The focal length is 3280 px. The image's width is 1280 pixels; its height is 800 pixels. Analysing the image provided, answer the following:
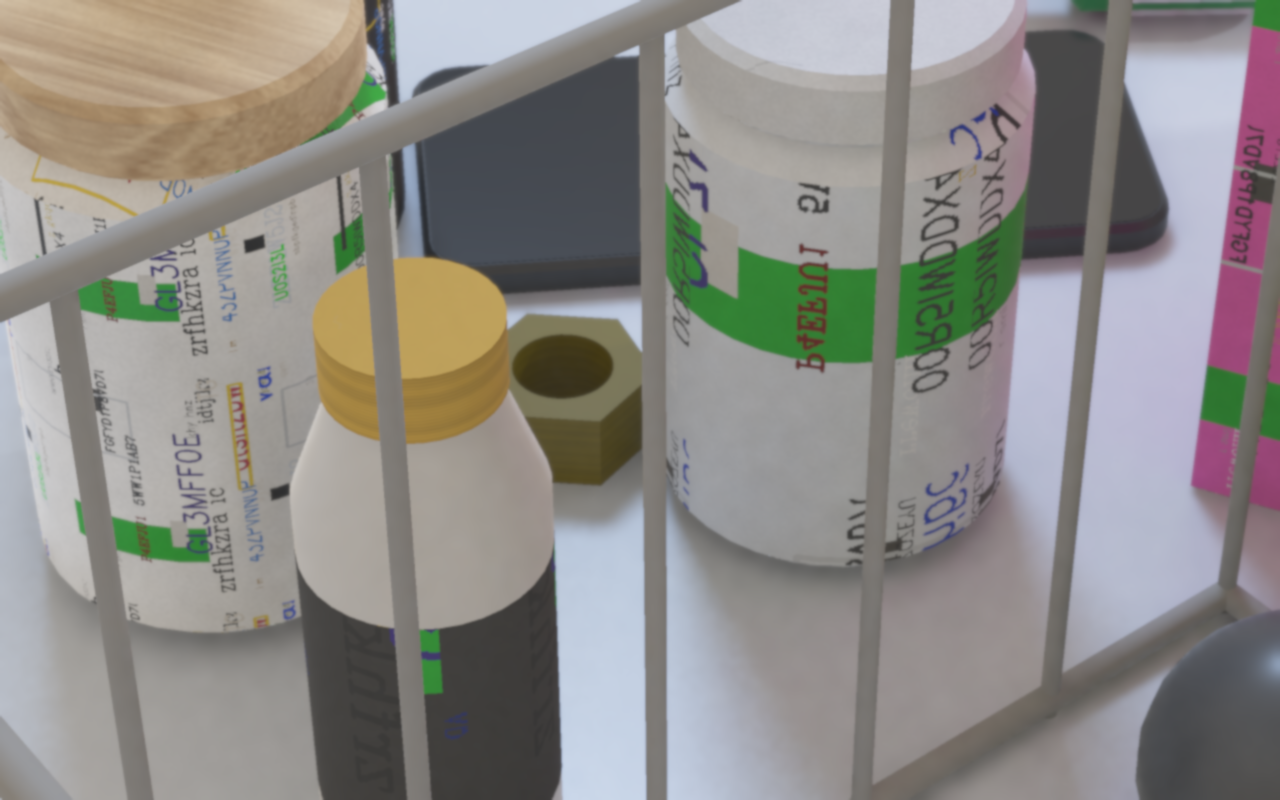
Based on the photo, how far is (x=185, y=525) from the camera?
59.1 cm

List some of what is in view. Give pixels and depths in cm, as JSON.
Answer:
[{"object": "nut", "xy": [578, 393], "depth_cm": 66.7}, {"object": "bottle", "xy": [456, 543], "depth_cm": 51.1}]

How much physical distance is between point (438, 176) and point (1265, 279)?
21.2 centimetres

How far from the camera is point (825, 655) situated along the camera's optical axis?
2.005 feet

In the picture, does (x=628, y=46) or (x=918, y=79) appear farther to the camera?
(x=918, y=79)

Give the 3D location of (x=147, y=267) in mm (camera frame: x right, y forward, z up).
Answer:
(-83, 554, 22)

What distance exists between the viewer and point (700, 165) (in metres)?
0.578

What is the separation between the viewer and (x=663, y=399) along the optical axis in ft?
1.571

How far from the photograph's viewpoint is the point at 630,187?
2.330 ft

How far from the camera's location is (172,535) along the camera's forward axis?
23.36 inches

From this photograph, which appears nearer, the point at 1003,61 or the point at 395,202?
the point at 1003,61

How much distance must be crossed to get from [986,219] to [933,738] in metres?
0.095

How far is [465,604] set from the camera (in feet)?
1.698

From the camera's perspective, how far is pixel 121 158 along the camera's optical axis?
543 millimetres

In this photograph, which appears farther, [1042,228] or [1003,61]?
[1042,228]

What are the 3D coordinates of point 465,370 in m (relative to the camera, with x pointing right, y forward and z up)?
(-0.026, 0.497, 0.004)

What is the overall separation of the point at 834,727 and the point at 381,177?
21.0cm

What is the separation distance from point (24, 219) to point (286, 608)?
9.4 cm
